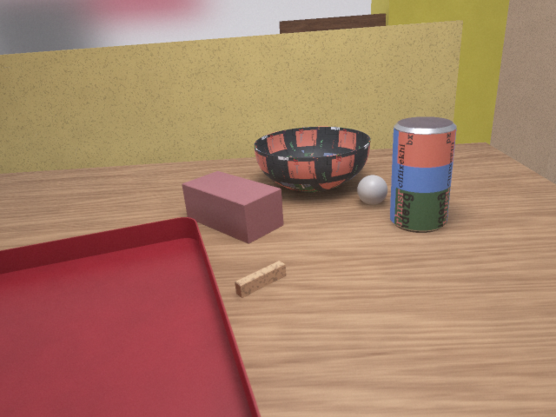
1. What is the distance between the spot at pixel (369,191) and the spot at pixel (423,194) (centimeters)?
9.3cm.
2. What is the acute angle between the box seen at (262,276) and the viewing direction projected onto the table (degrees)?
53 deg.
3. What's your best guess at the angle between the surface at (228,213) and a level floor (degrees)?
90 deg.
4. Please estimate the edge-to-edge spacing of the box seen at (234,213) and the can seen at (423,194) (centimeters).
13.1cm.
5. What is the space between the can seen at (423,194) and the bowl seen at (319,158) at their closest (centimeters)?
6.9cm.
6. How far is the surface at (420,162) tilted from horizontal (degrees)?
90 deg.
